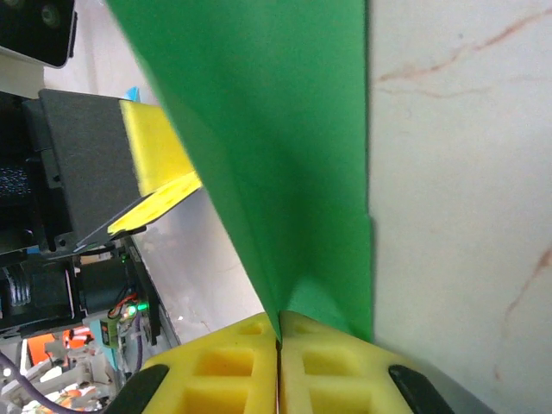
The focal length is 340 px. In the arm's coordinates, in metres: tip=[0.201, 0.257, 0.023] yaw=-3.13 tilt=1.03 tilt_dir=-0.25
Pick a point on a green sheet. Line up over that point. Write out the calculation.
Green sheet: pixel (257, 81)
Where the gripper would land: (310, 316)
Offset right in the picture ≈ -0.013 m
Offset up in the picture ≈ 0.066 m
Picture right, in the arm's axes = (cos(yaw), sin(yaw)) = (cos(-3.13), sin(-3.13)) = (-1.000, -0.012)
Picture up, in the arm's axes = (-sin(yaw), cos(yaw)) = (0.012, -1.000)
Move = offset right × picture right + offset up × picture up = -0.013 × (-1.000, -0.012) + 0.066 × (0.012, -1.000) = (0.014, -0.066) m
Goal = tip + move = (0.201, 0.257) + (0.014, -0.066) = (0.215, 0.191) m
Length of the move = √(0.014² + (-0.066)²) = 0.067 m
Lined up to begin with (within 0.02 m)? 0.067 ≥ 0.02, so no
